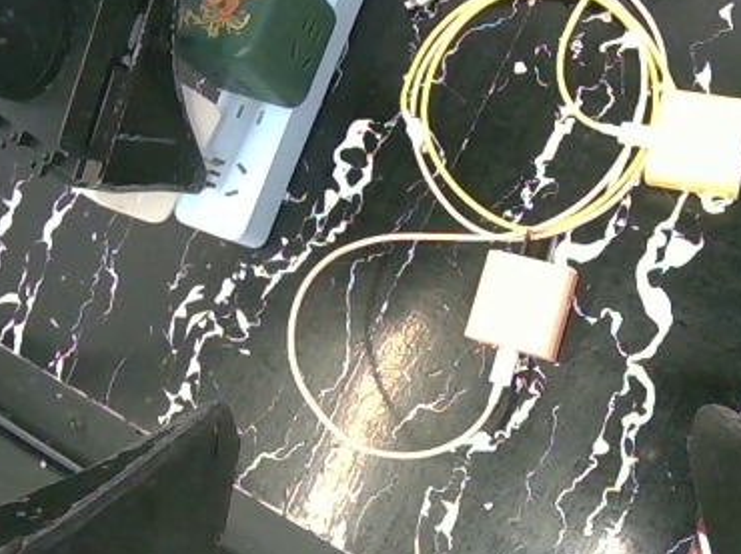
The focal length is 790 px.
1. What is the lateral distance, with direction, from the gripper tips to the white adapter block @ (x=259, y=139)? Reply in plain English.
Taken left-right from the claw, the white adapter block @ (x=259, y=139) is located 105 mm to the left.
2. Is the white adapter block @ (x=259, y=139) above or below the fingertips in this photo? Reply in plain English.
In the photo, the white adapter block @ (x=259, y=139) is above the fingertips.
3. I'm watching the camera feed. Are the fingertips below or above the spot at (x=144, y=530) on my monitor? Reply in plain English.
In the picture, the fingertips are above the spot at (x=144, y=530).
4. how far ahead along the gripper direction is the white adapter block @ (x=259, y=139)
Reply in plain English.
In the gripper's forward direction, the gap from the tips to the white adapter block @ (x=259, y=139) measures 246 mm.
